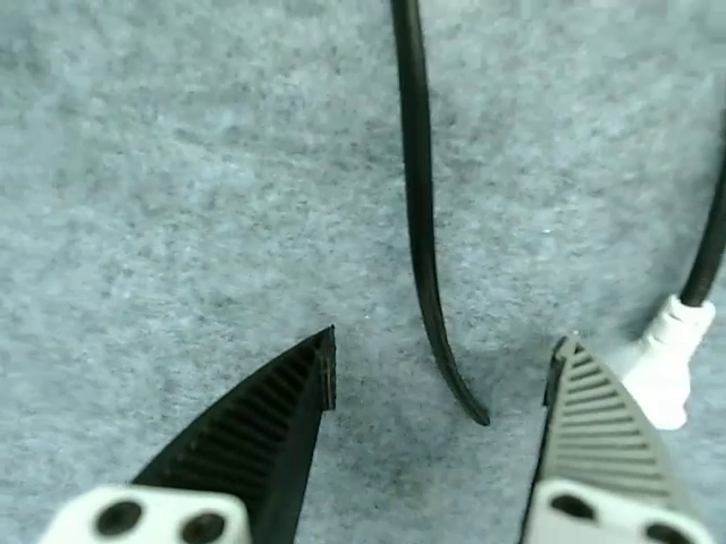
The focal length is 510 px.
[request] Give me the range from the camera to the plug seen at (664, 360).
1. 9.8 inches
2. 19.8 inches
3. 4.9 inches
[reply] 3
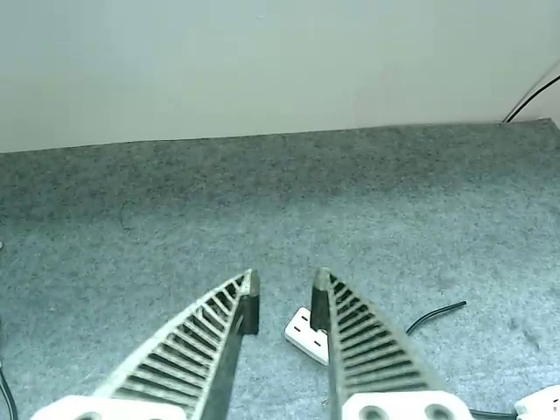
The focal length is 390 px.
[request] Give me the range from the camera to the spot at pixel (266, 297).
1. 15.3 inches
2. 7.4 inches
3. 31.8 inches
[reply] 1
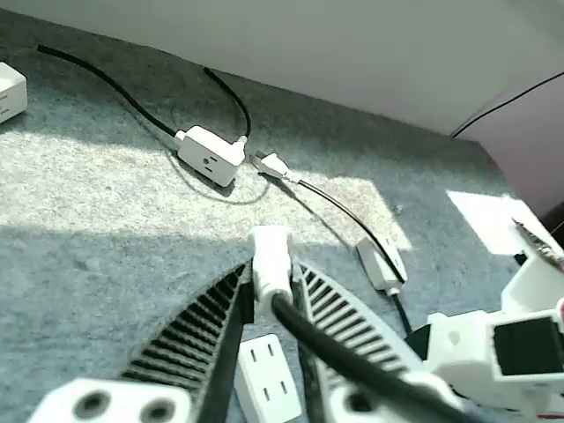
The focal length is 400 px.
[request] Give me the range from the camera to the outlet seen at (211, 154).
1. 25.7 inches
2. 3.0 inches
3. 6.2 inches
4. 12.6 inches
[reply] 4
